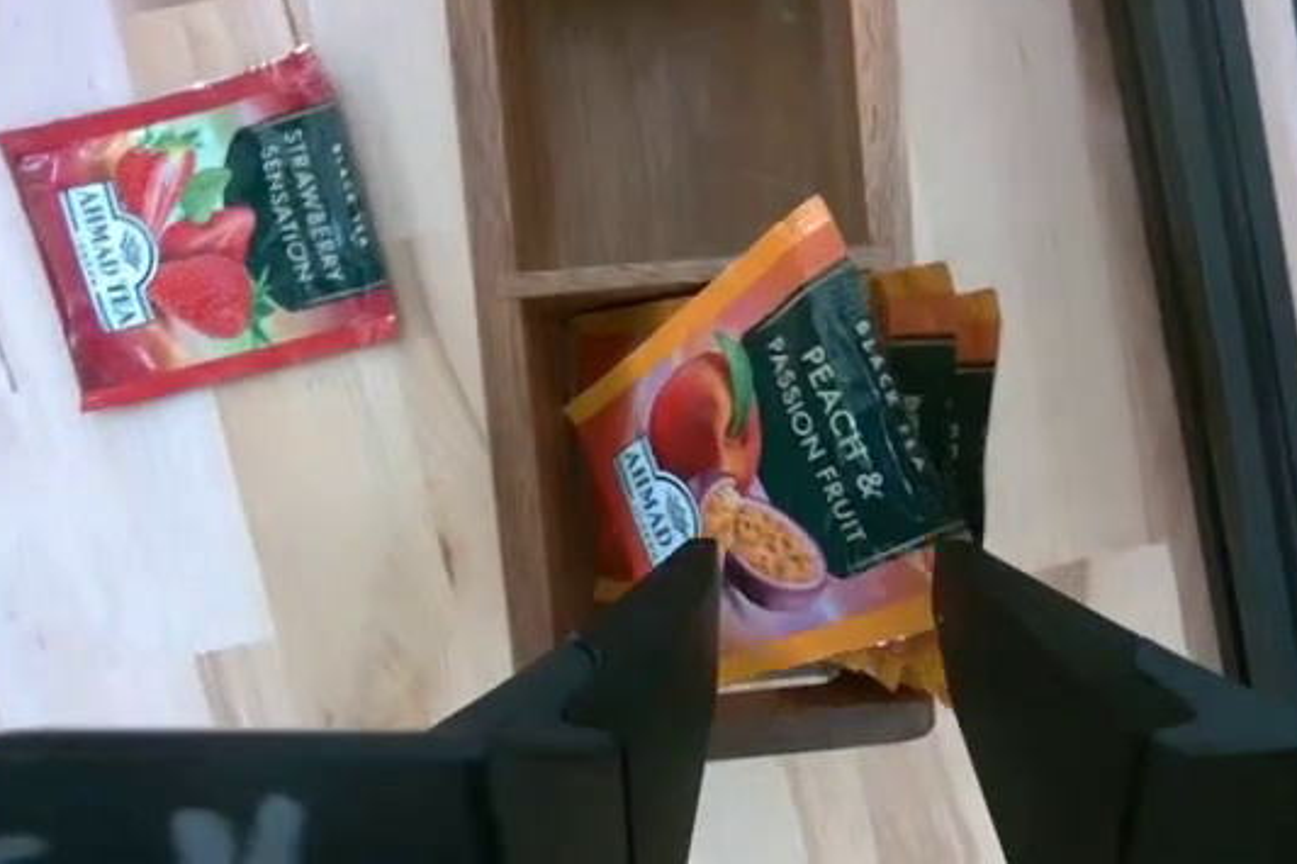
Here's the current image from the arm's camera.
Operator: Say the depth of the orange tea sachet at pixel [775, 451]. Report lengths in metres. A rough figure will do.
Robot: Somewhere near 0.12 metres.
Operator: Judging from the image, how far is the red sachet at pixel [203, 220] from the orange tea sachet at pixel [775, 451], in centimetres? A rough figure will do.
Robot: Somewhere around 14 centimetres.
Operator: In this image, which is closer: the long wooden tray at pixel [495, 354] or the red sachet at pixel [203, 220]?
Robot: The long wooden tray is the nearer one.
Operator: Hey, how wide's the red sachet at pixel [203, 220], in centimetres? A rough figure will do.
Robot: 7 centimetres
